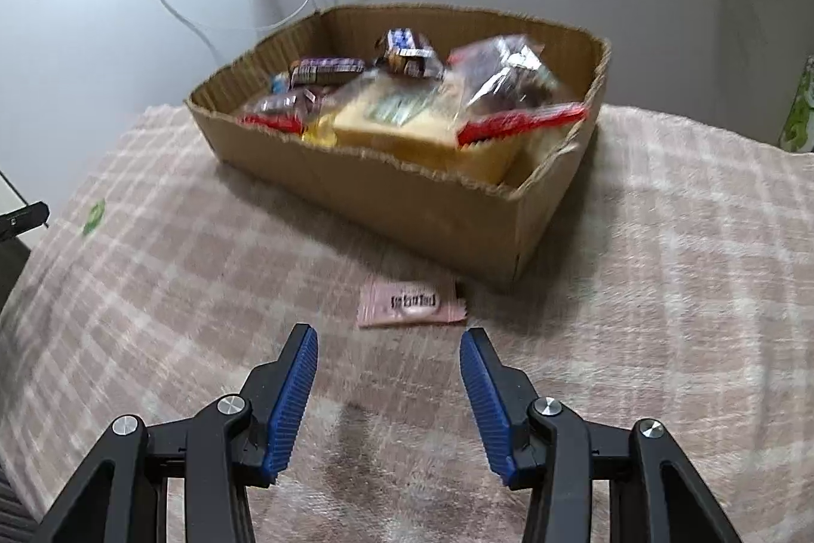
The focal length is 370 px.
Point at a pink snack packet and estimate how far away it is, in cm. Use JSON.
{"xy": [387, 302], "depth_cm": 16.9}
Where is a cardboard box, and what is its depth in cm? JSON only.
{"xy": [480, 229], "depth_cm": 13.2}
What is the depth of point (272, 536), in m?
0.109
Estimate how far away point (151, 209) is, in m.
0.270
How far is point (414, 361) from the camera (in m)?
0.150
